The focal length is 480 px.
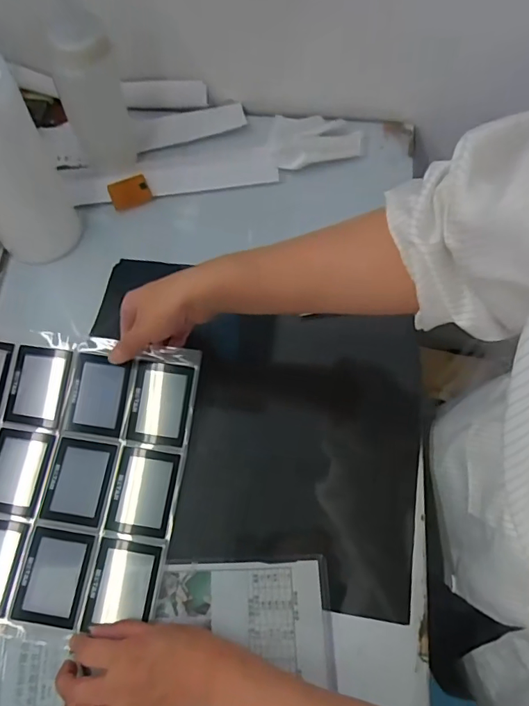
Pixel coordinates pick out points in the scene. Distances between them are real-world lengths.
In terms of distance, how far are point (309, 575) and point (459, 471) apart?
0.18 metres

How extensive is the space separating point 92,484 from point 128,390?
105 mm

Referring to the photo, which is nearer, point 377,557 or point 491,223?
point 491,223

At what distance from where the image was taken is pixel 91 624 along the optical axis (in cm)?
40.1

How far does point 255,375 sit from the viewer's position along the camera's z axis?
25.21 inches

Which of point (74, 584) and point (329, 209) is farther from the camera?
point (329, 209)

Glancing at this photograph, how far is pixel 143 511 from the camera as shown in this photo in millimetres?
455

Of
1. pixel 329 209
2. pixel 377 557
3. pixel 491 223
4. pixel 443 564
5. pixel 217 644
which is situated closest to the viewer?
pixel 491 223

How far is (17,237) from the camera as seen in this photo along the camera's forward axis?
576mm

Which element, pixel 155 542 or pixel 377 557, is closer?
pixel 155 542

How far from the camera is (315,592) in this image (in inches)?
17.21

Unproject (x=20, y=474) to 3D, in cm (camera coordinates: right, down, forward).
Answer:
(-25.4, 12.6, 46.7)

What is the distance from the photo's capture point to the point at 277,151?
63.8 centimetres

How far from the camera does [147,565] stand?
0.44 metres

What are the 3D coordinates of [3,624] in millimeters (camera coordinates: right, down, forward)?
(-245, 255, 406)

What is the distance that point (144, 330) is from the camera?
453 millimetres

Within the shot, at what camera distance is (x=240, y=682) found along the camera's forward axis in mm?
337

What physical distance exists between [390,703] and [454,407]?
290 mm

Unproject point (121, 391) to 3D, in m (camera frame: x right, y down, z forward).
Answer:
(-0.154, 0.043, 0.500)

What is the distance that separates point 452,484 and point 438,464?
3.4 centimetres

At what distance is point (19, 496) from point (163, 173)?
1.418ft

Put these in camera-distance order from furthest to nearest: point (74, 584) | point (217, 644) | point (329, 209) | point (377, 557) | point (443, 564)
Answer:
point (329, 209), point (377, 557), point (443, 564), point (74, 584), point (217, 644)

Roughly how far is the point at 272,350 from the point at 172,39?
1.330 ft
